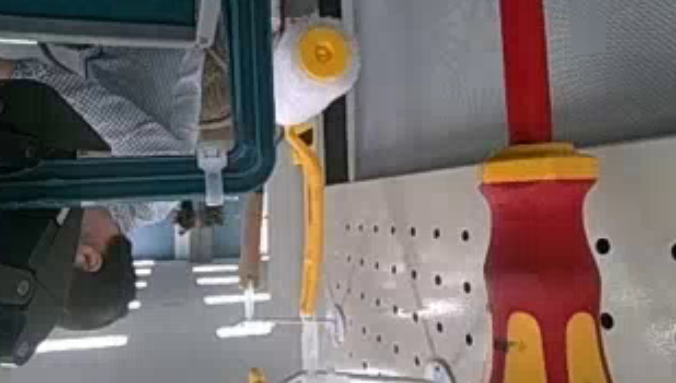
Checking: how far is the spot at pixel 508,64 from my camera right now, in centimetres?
The camera is 11 centimetres from the spot at pixel 508,64.
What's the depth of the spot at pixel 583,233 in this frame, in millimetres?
The camera is 106 millimetres from the spot at pixel 583,233.
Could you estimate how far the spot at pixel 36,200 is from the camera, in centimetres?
It's 11 centimetres away.
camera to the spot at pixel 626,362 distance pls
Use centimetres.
I'd estimate 19 centimetres.
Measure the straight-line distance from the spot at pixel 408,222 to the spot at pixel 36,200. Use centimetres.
About 26 centimetres apart.
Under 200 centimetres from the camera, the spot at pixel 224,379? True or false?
False.
